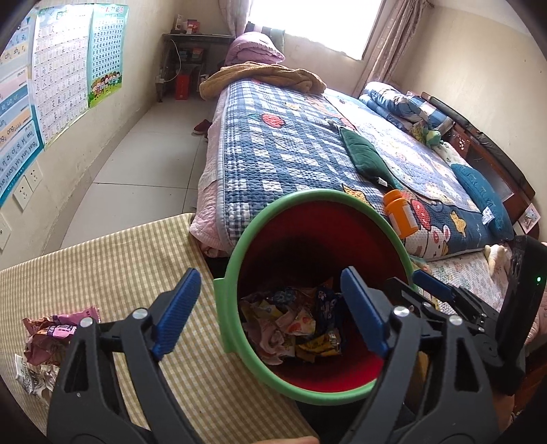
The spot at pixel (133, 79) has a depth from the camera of 106cm.
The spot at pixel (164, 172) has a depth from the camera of 106cm.
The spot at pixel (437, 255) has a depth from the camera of 53cm.
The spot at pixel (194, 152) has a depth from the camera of 124cm.
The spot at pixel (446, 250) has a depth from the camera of 55cm.
